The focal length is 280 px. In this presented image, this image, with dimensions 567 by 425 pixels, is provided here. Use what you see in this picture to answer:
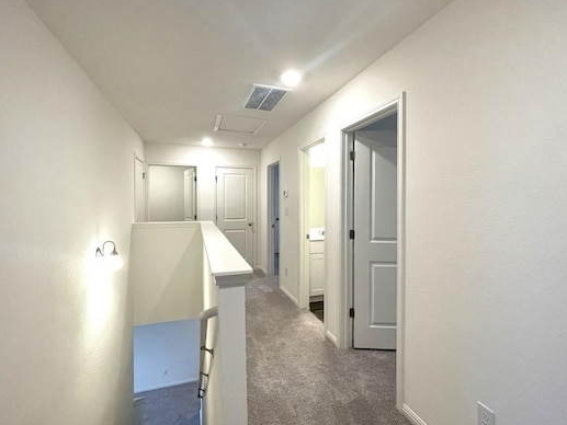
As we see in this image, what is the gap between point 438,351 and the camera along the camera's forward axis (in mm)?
1565

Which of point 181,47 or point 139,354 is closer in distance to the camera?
point 181,47

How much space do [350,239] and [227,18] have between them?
76.8 inches

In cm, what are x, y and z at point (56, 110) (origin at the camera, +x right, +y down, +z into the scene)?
(-132, -61, 171)

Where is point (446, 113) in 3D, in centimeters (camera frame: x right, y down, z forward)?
(89, -54, 147)

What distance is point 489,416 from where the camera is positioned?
4.19ft

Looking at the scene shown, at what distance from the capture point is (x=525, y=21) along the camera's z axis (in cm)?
108

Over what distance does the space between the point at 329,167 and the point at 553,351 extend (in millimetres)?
2129

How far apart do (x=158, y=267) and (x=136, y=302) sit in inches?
20.3

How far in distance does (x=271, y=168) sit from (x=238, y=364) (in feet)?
14.4

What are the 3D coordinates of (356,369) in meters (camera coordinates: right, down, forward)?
(0.62, 1.31, 2.34)

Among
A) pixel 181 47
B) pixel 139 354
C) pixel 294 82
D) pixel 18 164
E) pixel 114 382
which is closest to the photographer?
pixel 18 164

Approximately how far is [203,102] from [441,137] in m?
2.39

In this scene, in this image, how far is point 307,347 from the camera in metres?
2.72

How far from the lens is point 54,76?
1.70 metres

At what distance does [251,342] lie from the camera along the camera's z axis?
2877mm

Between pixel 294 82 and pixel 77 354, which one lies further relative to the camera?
pixel 294 82

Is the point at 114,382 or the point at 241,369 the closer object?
the point at 241,369

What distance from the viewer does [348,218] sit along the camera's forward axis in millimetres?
2606

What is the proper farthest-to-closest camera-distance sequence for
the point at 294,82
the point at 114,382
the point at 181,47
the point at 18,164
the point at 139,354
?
the point at 139,354, the point at 114,382, the point at 294,82, the point at 181,47, the point at 18,164

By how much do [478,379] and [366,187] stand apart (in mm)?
1658

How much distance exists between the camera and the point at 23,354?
4.45 feet

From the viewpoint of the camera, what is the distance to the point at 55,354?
1.66 m
